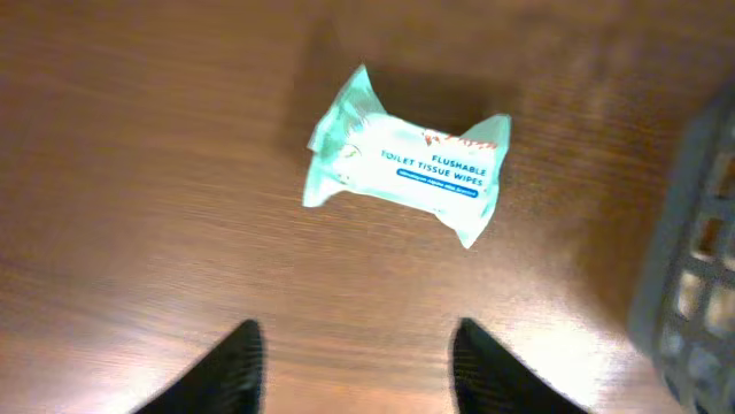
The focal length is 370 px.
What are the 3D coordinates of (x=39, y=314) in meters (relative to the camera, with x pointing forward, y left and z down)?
(0.254, 0.227, 0.073)

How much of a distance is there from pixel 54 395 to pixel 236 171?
20.9cm

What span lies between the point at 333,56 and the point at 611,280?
0.247 metres

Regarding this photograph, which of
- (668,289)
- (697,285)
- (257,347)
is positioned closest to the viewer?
(257,347)

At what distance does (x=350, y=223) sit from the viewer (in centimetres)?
25.1

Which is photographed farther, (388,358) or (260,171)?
(388,358)

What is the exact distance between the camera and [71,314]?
0.835ft

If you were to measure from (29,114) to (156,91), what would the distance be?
8.2 centimetres

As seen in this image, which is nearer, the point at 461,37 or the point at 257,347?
the point at 257,347

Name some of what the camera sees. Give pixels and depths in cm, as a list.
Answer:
- basket wall (701, 265): 21.4 cm

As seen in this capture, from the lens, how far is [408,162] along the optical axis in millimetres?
201

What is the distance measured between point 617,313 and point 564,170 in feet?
0.378

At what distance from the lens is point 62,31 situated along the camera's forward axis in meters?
0.225

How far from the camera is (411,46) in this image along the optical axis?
234 millimetres

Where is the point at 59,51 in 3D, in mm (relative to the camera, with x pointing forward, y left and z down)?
(227, 191, -96)

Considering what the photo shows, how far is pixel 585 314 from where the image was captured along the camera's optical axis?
269mm

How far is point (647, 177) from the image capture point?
254 mm

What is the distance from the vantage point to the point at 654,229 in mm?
260
